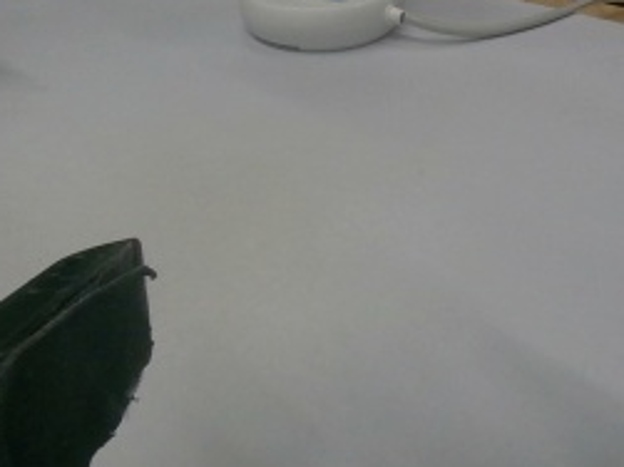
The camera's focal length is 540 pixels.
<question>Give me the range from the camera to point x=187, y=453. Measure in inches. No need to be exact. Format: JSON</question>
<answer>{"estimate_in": 6}</answer>
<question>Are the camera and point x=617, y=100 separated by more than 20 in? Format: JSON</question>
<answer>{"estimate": false}</answer>
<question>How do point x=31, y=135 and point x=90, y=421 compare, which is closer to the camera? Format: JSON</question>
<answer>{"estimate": "point x=90, y=421"}</answer>
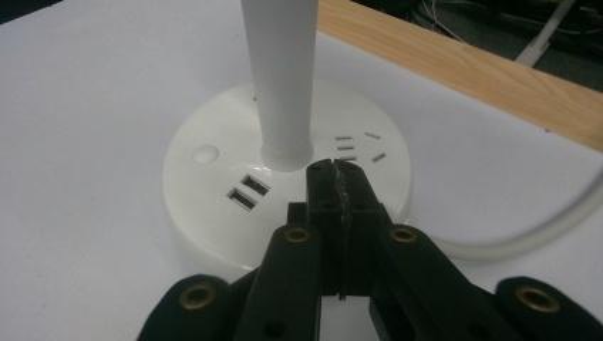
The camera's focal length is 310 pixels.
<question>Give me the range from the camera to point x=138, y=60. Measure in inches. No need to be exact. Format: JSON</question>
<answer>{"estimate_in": 9}</answer>
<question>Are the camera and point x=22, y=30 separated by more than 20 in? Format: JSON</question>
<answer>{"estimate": false}</answer>
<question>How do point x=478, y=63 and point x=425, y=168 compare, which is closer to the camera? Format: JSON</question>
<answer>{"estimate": "point x=425, y=168"}</answer>
